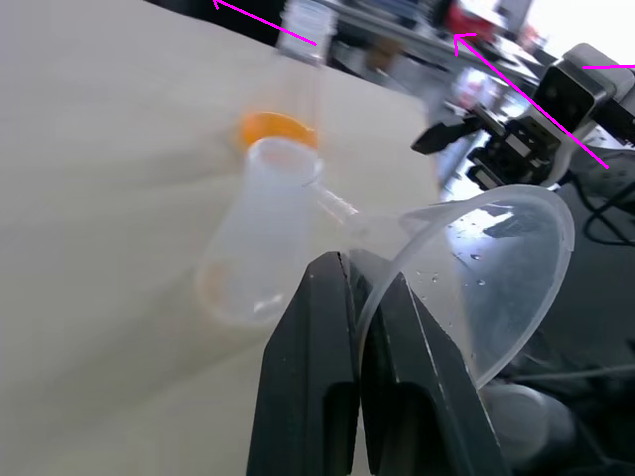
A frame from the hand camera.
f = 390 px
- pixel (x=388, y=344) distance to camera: 6 centimetres
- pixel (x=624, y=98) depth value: 29 centimetres
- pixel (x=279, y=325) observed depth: 7 centimetres
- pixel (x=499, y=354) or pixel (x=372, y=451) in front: pixel (x=372, y=451)
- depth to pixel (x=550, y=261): 12 centimetres
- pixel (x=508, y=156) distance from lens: 34 centimetres
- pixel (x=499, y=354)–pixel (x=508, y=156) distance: 27 centimetres
